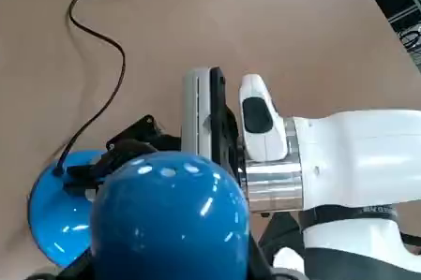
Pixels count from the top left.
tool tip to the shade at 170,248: 5.0 centimeters
